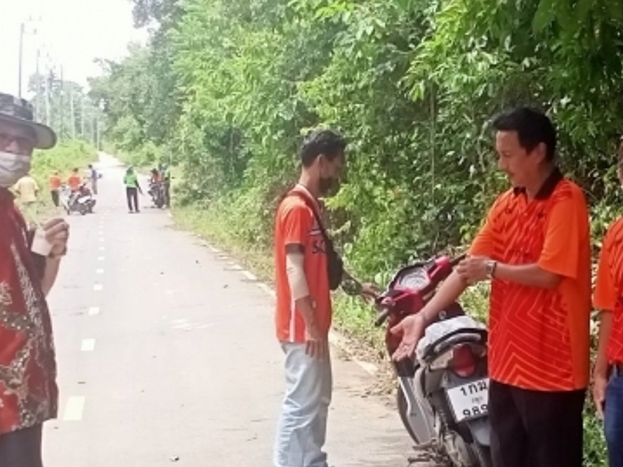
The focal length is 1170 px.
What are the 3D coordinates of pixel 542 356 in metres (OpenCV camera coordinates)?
(0.88, 0.47, 4.44)

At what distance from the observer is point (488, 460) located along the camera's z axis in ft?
17.6

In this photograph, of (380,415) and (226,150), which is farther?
(226,150)

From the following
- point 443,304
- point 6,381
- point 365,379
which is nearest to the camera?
point 6,381

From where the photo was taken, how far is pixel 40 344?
3.84 metres

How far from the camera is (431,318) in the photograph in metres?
4.98

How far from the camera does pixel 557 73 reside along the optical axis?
5940mm

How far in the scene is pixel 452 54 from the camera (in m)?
8.58

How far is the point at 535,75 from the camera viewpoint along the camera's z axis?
24.9ft

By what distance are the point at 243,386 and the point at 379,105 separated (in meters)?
3.66

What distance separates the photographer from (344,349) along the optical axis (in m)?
11.6

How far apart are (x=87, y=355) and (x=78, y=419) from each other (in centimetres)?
311

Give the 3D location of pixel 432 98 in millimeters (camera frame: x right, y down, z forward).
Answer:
(1173, -1307, 11275)

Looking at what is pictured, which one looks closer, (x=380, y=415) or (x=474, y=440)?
(x=474, y=440)

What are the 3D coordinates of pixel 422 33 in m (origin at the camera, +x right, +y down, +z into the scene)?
(1.08, -1.94, 11.38)

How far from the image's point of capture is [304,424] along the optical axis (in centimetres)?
601

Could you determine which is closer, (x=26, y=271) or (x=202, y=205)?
(x=26, y=271)

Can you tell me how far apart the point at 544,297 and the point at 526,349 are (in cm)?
21

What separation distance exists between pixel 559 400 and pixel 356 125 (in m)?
8.36

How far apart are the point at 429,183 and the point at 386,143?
0.87 m

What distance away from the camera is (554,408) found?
14.6 feet

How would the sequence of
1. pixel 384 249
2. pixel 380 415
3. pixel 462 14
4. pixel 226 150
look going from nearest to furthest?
pixel 462 14, pixel 380 415, pixel 384 249, pixel 226 150

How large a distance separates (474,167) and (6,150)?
7004mm
